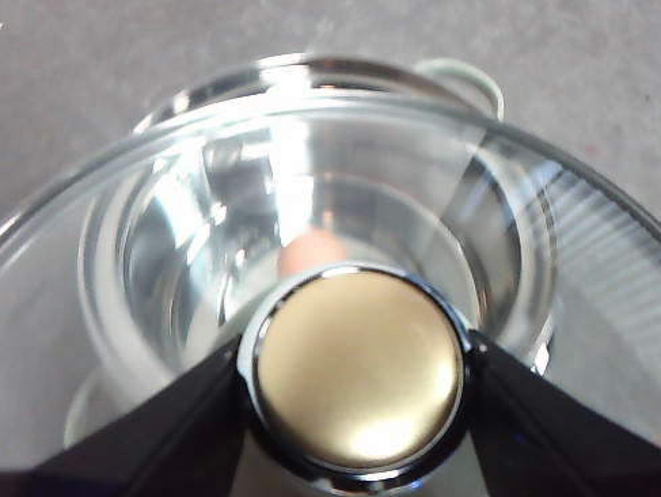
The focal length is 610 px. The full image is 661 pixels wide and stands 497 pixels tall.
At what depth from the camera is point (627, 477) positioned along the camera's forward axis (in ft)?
0.237

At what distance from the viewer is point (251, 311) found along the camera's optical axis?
0.148m

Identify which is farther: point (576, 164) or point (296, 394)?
point (576, 164)

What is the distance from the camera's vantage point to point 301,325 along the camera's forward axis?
0.367 ft

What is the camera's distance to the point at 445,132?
20.9cm

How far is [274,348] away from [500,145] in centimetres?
13.1

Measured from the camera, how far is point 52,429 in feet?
1.269

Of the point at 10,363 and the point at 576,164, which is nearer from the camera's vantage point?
the point at 576,164

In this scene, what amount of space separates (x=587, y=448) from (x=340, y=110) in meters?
0.144

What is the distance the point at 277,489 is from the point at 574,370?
0.344 metres

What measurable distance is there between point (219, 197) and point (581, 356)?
0.307 meters

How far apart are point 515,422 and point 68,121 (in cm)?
51.4

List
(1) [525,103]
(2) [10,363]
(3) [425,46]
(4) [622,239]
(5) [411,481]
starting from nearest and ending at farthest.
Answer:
(5) [411,481] → (4) [622,239] → (2) [10,363] → (1) [525,103] → (3) [425,46]

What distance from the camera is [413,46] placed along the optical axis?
0.578 meters

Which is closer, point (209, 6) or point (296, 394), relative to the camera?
point (296, 394)

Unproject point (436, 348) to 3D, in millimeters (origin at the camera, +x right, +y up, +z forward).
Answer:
(19, -18, 110)

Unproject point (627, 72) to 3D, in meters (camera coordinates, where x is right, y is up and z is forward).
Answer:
(0.275, 0.163, 0.557)

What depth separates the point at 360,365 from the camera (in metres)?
0.108

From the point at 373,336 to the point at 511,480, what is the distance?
34 millimetres

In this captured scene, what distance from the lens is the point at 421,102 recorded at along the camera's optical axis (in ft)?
0.666

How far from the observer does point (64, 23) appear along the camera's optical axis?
0.595 metres

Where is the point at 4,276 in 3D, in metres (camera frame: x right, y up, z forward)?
(-0.091, -0.008, 0.177)

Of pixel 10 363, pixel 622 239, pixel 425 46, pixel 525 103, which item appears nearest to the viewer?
pixel 622 239
